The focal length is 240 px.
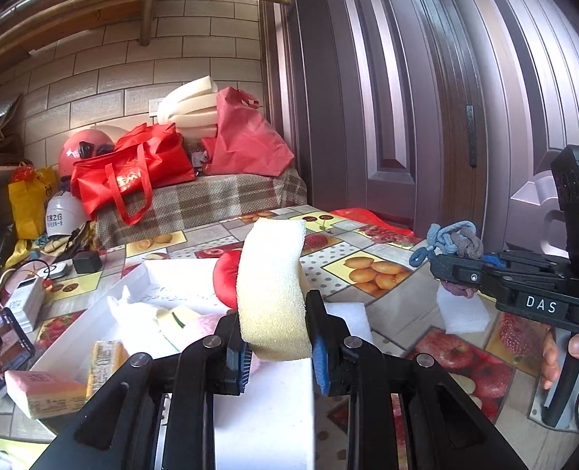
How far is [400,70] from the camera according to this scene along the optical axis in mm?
604

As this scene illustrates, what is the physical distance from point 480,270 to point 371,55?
2.966 ft

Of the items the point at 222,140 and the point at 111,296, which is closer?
the point at 111,296

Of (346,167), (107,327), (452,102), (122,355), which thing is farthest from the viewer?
(346,167)

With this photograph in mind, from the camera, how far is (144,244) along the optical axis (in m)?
0.52

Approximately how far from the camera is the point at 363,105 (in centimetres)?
79.4

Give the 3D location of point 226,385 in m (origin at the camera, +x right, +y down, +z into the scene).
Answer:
(-0.020, 0.048, 0.064)

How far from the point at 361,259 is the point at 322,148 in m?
0.60

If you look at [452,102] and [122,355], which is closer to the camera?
[122,355]

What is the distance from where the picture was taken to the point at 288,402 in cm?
15.9

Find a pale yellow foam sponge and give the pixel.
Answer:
[274, 285]

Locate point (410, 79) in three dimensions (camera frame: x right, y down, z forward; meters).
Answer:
(0.390, -0.496, 0.580)

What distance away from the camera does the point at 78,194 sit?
0.56m

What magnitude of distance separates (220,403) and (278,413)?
1.90 inches

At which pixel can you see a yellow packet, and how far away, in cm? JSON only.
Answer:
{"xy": [105, 360], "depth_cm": 12.5}

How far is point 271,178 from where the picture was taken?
0.79 meters

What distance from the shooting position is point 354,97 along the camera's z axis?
818 mm

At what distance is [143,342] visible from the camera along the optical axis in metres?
0.22

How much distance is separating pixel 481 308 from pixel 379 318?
0.434 feet
